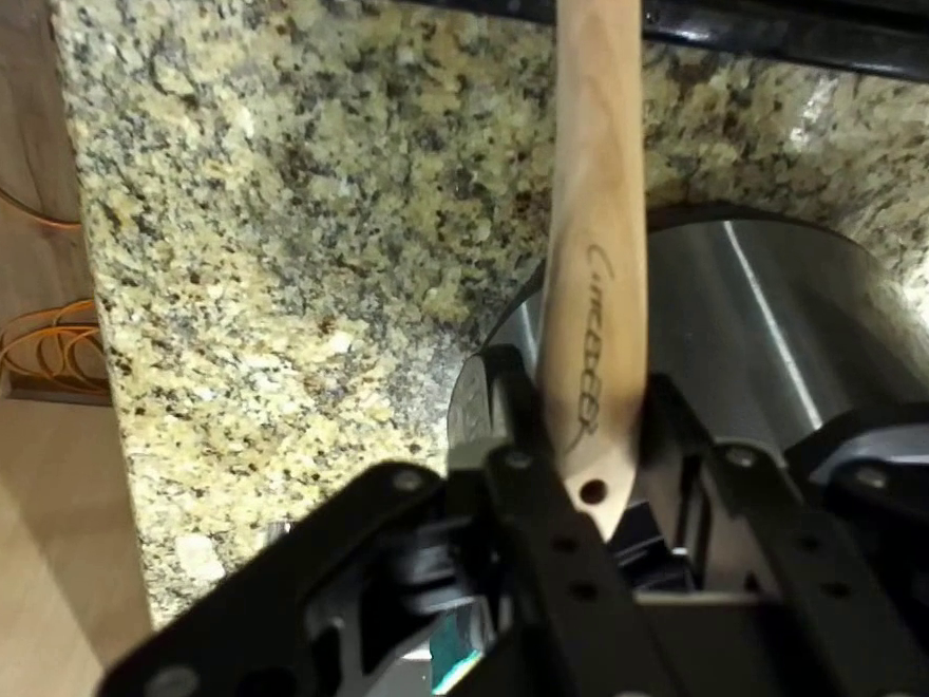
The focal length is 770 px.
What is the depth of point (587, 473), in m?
0.160
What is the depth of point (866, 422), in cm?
22.5
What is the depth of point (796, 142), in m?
0.370
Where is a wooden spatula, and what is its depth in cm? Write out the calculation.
Location: (594, 319)
Edge pixels: (548, 255), (645, 255)
Size in the image = 645 - 548 = 97 px
Physical size: about 2.0 cm
Depth = focal length * physical size / size in the image = 770 * 2.0 / 97 = 15.9 cm
